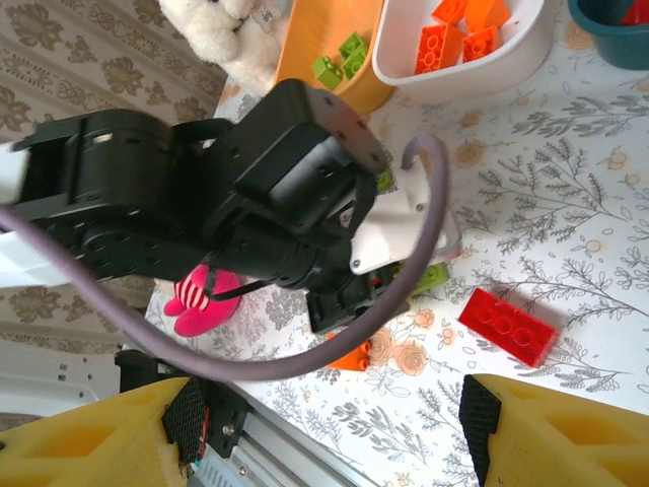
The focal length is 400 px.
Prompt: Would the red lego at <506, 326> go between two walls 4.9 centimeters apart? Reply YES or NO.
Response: YES.

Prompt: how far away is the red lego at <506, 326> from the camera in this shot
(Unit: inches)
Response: 11.5 inches.

